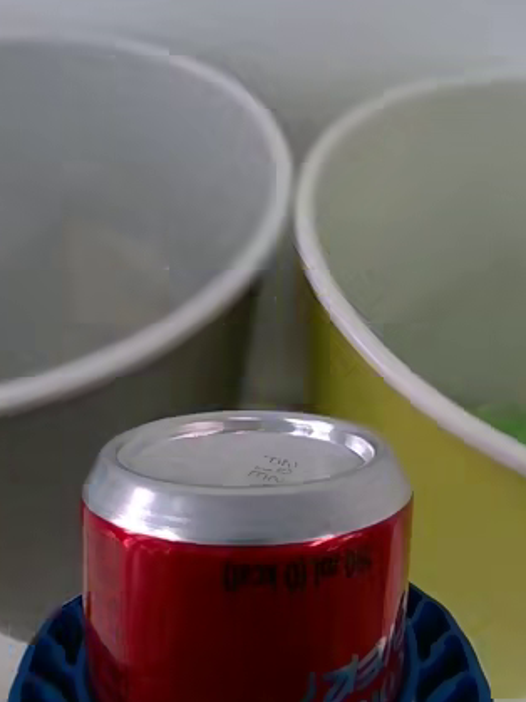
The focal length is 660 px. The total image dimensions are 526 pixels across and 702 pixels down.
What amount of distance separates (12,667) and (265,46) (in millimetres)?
309

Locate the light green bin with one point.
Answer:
(501, 394)

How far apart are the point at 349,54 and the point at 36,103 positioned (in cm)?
13.6

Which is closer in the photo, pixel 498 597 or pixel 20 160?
pixel 498 597

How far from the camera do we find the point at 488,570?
0.630 feet

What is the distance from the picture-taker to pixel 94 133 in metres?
0.296

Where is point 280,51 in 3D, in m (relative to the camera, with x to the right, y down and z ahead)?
(0.007, -0.119, 0.265)

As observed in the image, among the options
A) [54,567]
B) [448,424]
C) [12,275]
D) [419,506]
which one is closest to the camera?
[448,424]

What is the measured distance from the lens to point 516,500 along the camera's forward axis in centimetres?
15.8

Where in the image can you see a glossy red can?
[247,593]

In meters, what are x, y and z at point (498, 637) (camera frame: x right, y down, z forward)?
(0.083, 0.101, 0.227)

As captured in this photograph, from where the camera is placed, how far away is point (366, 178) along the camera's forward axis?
25.5 cm

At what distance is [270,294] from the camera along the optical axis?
1.133 feet

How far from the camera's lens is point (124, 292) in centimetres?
34.3

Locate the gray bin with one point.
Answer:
(32,345)

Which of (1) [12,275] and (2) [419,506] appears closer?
(2) [419,506]

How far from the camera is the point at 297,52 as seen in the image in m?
0.265

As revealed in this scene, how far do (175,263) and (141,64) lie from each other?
9.0cm

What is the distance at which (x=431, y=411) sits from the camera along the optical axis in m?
0.153

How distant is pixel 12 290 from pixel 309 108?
0.579ft
